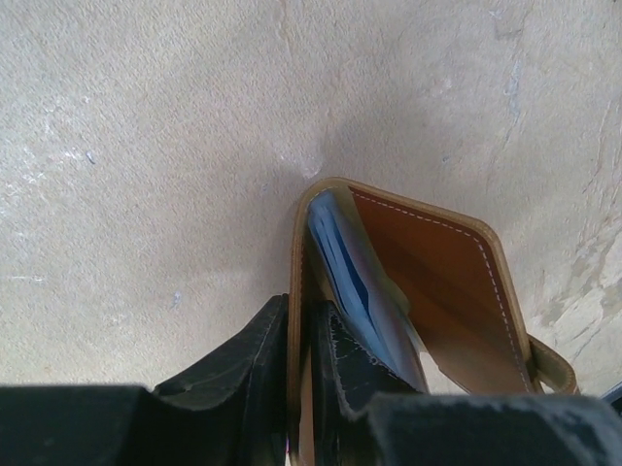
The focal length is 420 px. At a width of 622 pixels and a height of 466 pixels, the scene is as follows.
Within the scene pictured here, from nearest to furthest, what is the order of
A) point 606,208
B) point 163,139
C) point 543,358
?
point 543,358, point 163,139, point 606,208

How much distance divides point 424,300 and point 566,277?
0.123 meters

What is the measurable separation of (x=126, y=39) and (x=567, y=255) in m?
0.212

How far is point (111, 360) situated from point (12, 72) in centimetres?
10.4

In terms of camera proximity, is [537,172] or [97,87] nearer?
[97,87]

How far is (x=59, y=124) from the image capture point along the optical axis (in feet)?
0.410

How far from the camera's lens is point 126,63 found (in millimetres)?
122

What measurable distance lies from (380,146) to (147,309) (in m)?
0.106

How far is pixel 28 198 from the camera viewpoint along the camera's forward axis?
0.430 feet

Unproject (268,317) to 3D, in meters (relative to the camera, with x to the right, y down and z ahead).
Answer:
(-0.012, 0.024, 0.117)

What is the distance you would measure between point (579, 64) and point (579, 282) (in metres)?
0.116

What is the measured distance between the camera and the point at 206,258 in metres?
0.155

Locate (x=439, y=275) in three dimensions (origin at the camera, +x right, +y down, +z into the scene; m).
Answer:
(0.038, 0.012, 0.122)

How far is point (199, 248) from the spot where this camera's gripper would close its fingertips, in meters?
0.043

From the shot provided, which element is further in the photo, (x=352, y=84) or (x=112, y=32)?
(x=352, y=84)

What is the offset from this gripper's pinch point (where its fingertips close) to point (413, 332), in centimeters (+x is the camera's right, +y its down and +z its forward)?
(4.1, 1.1, 0.4)

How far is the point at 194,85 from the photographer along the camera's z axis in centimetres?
12.9

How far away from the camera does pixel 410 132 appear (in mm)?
154

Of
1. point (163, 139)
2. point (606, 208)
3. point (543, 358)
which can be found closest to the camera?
point (543, 358)

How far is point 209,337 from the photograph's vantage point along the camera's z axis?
6.69 inches

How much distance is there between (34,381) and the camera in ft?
0.519

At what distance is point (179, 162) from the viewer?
0.452 feet

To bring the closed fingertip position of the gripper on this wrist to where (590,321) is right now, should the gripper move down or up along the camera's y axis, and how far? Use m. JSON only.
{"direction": "down", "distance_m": 0.026}

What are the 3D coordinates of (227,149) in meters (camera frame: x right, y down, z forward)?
(-0.027, -0.028, 0.140)

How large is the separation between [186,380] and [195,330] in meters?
0.095

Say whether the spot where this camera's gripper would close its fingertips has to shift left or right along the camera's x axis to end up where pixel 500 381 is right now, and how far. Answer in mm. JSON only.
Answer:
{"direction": "right", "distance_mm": 60}

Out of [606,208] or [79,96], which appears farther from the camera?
[606,208]
